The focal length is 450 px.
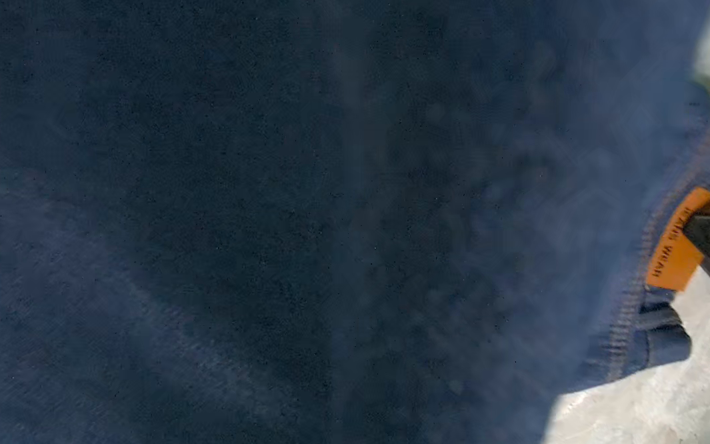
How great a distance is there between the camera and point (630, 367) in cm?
29.1

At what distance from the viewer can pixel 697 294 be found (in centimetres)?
35.0

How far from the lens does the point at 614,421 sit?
1.159ft

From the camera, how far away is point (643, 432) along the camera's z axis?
372 mm

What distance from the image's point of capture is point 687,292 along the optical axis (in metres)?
0.345

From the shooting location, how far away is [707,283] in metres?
0.351

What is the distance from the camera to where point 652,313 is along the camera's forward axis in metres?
0.305

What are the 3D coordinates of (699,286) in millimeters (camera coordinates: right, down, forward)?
(290, 50, 348)

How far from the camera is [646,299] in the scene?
30.3cm

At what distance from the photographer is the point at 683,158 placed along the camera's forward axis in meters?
0.251
